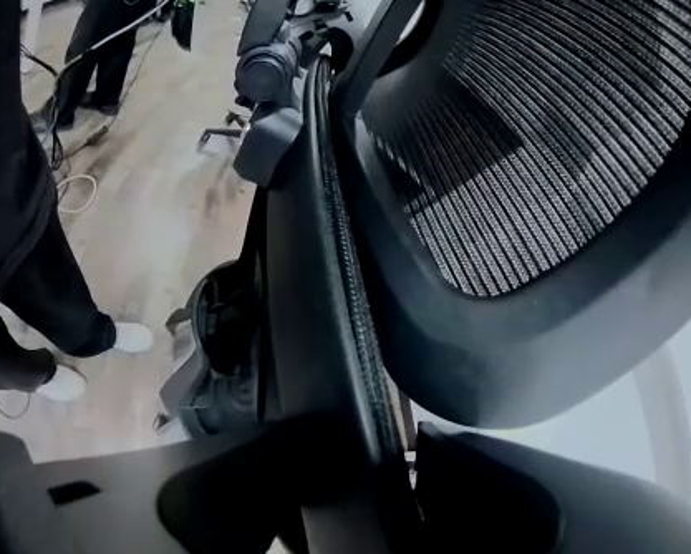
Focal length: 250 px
Q1. How far does the spot at pixel x=149, y=393 lie from the point of view of this shot (feet)? Round it.
A1. 2

Q2. how much further back is the spot at pixel x=194, y=158 compared to the spot at pixel x=173, y=233
(in feet) Round it.
A2. 1

Q3. The spot at pixel x=183, y=140 is how far from the camera (feet)? Round it.
A3. 4

Q4. What's the distance from my viewpoint to the spot at pixel x=178, y=163 (feet)? Round it.
A4. 4

Q5. Depth to the spot at pixel x=227, y=218, please. (in feet) Round it.
A5. 4

